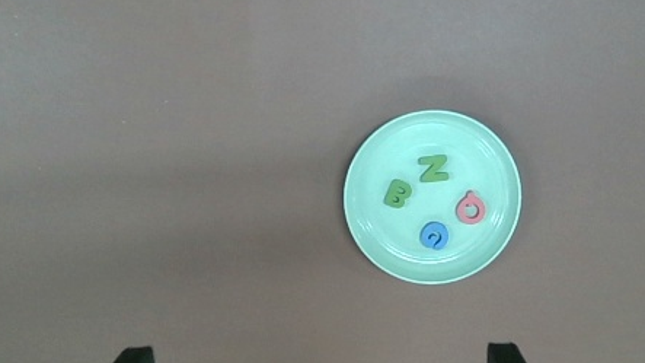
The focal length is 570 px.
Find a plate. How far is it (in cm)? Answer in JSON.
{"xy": [431, 194], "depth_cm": 65.0}
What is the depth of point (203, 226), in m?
0.663
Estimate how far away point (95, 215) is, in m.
0.664
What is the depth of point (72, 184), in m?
0.660
